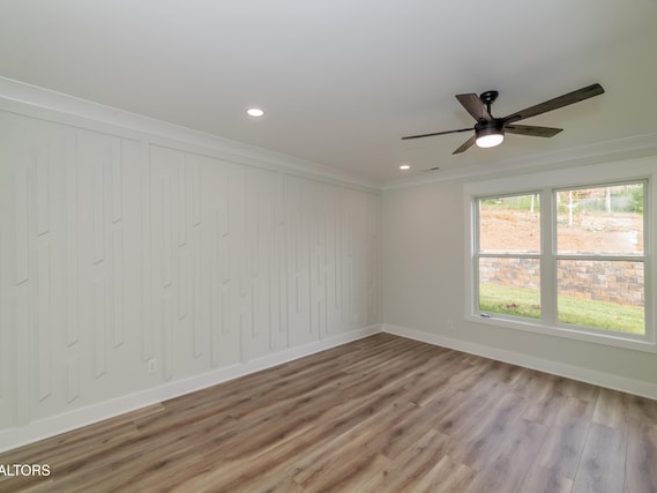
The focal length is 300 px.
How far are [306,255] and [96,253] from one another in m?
2.46

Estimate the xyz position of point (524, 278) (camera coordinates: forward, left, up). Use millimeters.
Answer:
(4247, -2667, -441)

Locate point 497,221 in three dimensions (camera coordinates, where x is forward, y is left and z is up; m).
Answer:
(4.51, -2.44, 0.37)

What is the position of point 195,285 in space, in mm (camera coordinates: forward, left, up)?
(3146, 1422, -418)

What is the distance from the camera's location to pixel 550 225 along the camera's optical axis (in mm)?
4008

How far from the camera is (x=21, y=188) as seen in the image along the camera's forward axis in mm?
2187

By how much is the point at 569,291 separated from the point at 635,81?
8.26ft

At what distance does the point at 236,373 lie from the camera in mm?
3465

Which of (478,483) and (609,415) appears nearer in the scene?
(478,483)

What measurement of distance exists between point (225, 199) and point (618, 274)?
15.0 feet

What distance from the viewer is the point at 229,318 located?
3411 mm

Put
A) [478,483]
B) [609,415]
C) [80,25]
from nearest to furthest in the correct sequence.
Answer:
1. [80,25]
2. [478,483]
3. [609,415]

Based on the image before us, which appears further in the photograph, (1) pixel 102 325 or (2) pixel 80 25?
(1) pixel 102 325

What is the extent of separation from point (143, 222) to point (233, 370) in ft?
6.25

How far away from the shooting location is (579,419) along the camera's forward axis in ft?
9.22

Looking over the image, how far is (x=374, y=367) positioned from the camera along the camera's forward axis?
387 centimetres

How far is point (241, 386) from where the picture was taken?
129 inches

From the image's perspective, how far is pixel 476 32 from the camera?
5.65 ft

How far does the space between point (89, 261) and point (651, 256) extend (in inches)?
219

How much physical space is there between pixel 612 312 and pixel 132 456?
497 cm

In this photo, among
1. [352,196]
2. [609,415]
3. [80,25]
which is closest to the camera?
[80,25]

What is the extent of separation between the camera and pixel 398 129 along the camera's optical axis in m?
3.08

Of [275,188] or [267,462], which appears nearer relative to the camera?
[267,462]
